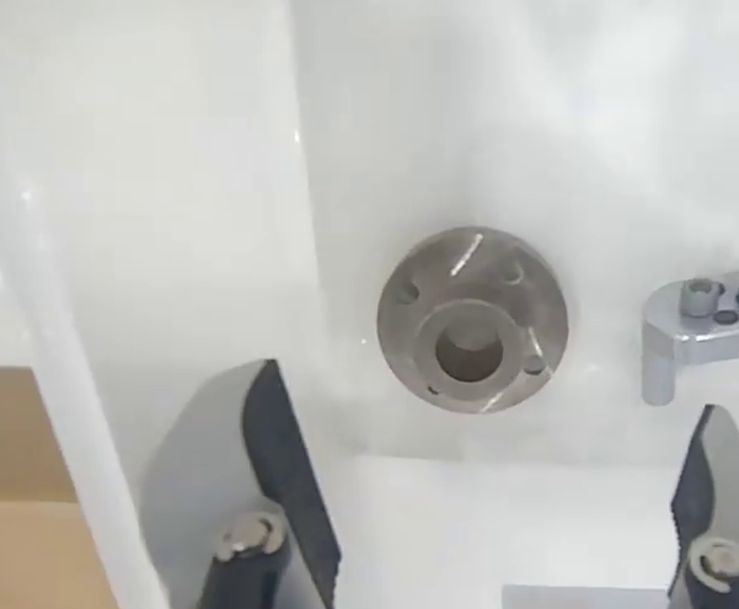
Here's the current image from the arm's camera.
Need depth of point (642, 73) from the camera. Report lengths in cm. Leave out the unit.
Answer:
14.6
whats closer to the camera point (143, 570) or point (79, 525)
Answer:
point (143, 570)
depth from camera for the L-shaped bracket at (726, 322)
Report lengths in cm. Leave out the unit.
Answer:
13.9
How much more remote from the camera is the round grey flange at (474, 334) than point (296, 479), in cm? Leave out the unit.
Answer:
5.6
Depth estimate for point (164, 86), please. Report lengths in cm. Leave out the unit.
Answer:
16.7
